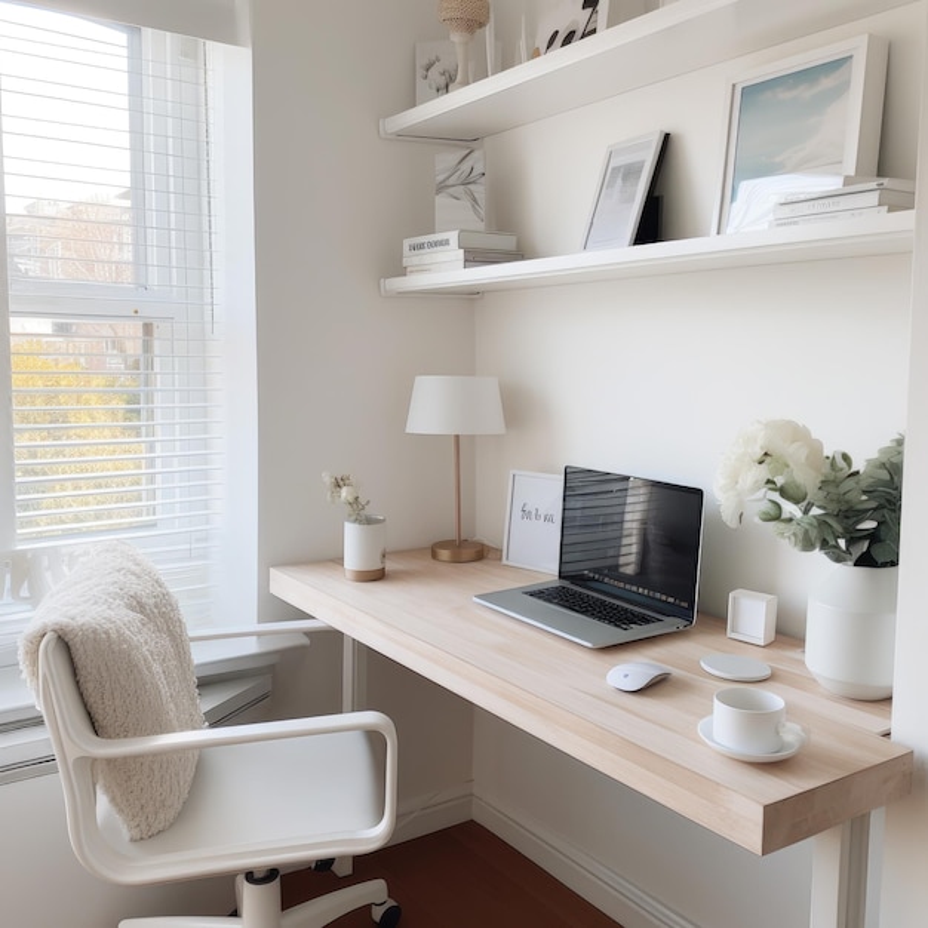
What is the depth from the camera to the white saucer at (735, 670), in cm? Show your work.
Edge pixels: (699, 662), (771, 674)
Actual size across the line of sight ≈ 12.0 cm
Size in the image = √((771 - 699)² + (674 - 662)²) = 73 px
Focal length ≈ 940 px
Depth = focal length × actual size / size in the image = 940 × 12.0 / 73 = 154.5 cm
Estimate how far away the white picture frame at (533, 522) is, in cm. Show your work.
Edge pixels: (536, 473), (529, 570)
Actual size across the line of sight ≈ 23.6 cm
Size in the image = √((536 - 529)² + (570 - 473)²) = 97 px
Depth = focal length × actual size / size in the image = 940 × 23.6 / 97 = 228.7 cm
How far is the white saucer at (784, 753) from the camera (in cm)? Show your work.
Edge pixels: (698, 733), (804, 741)
Actual size across the line of sight ≈ 14.1 cm
Size in the image = √((804 - 698)² + (741 - 733)²) = 106 px
Depth = focal length × actual size / size in the image = 940 × 14.1 / 106 = 125.0 cm
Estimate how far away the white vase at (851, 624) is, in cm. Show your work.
Edge pixels: (854, 566), (848, 698)
Actual size across the line of sight ≈ 20.0 cm
Size in the image = √((854 - 848)² + (698 - 566)²) = 132 px
Depth = focal length × actual size / size in the image = 940 × 20.0 / 132 = 142.4 cm
